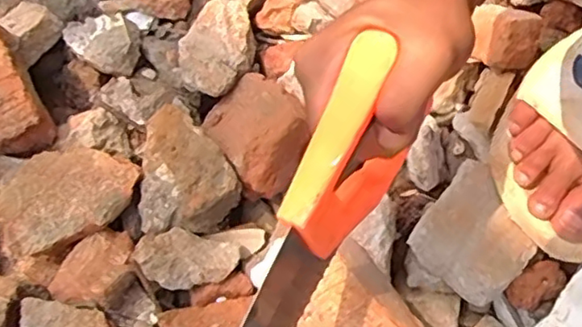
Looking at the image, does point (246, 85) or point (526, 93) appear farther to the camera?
point (246, 85)

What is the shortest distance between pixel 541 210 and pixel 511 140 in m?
0.056

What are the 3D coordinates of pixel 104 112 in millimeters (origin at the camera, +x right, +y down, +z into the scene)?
(-148, -41, 489)

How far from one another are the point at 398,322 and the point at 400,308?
0.015 meters

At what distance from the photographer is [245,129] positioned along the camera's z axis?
47.5cm

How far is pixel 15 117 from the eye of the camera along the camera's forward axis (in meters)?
0.472

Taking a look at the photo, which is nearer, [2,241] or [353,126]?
[353,126]

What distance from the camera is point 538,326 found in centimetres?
40.6

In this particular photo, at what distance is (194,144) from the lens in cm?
45.6

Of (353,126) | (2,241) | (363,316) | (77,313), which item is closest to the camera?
(353,126)

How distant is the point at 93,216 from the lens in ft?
1.470

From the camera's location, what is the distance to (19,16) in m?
0.529

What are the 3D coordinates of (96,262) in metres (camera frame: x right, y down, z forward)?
(-0.139, 0.071, 0.441)

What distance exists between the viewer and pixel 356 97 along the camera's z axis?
276 mm

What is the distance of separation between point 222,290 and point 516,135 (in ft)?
0.794

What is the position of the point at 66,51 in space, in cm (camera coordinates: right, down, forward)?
(-19.9, -10.0, 55.1)

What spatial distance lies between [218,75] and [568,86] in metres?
0.262

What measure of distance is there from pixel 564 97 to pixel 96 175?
34.1 centimetres

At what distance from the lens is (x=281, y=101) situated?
0.472 metres

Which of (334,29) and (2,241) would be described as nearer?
(334,29)

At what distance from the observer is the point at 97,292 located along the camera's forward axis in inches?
16.69

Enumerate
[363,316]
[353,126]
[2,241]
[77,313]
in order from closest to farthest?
[353,126], [363,316], [77,313], [2,241]

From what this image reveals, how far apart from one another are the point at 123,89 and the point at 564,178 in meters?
0.353
